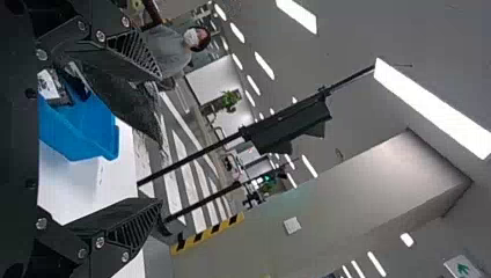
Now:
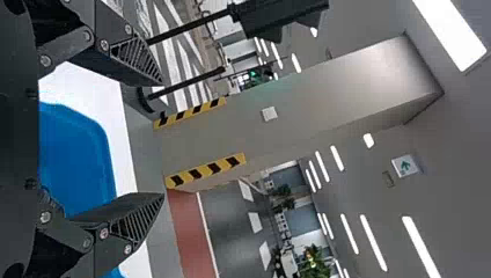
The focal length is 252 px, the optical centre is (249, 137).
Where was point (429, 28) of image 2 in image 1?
[430, 122]
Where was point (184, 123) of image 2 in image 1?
[203, 245]
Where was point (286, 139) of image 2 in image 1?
[316, 253]
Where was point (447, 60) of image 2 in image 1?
[462, 149]
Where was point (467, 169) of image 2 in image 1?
out of view
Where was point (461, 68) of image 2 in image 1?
[481, 156]
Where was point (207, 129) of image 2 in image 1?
[228, 249]
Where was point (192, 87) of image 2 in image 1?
[210, 204]
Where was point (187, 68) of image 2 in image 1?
[203, 183]
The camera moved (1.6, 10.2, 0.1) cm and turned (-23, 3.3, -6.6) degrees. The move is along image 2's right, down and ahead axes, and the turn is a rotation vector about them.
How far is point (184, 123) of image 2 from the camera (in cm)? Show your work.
In image 1: (203, 245)
Lens distortion: small
With the camera's turn undone = (203, 245) rotated by (23, -3.3, 6.6) degrees = (186, 132)
Disparity in y = 132 − 123 = 9 px, too small to triangulate
Estimated depth ≈ 256.1 cm
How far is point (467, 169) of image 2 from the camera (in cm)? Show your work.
In image 1: out of view, so can't triangulate
Estimated depth ≈ 230.2 cm
